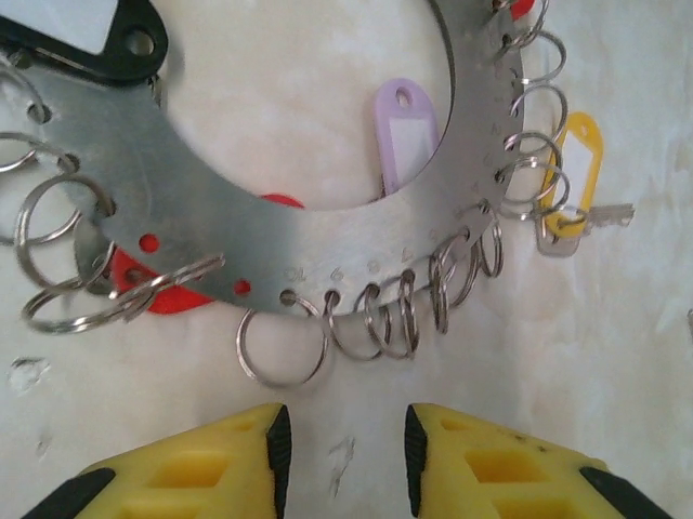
Query: If a printer prints this photo starting from its bottom edge, which of the red tag seen at (177, 300) or the yellow tag seen at (580, 143) gets printed first?
A) the red tag
B) the yellow tag
Result: A) the red tag
Query: Is it wrong to say that the red tag seen at (177, 300) sits left of the pale lilac tag seen at (405, 114) from the camera's point of view?
A) no
B) yes
Result: A) no
Query: Which way, left or right, should the robot turn its wrist to bring the red tag seen at (177, 300) to the middle of the picture?
A) left
B) right
Result: A) left
Query: If a detector's box slid from the pale lilac tag seen at (405, 114) onto the yellow tag seen at (580, 143) by mistake, did it slide left or right?
A) left
B) right
Result: B) right
Query: In a camera frame with z pointing forward, is the z-offset from the yellow tag seen at (580, 143) to the red tag seen at (177, 300) negative or positive?
A) negative
B) positive
Result: A) negative
Query: Taking x to grow rightward, would the offset dx = x_object - x_centre for the yellow tag seen at (580, 143) be negative or positive?
A) positive
B) negative
Result: A) positive
